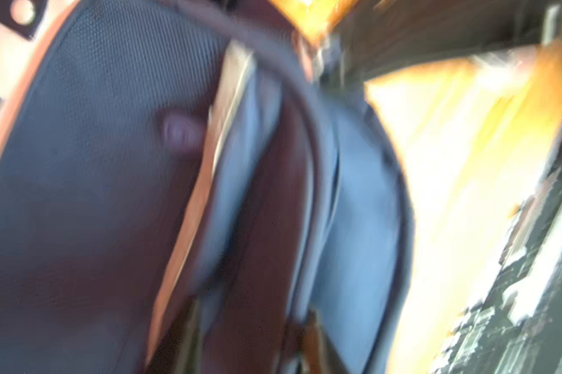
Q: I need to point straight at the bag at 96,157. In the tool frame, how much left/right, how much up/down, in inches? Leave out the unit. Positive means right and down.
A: (-2.5, -1.2)
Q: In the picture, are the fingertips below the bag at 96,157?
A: yes
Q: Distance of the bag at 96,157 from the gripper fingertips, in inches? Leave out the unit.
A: 3.3
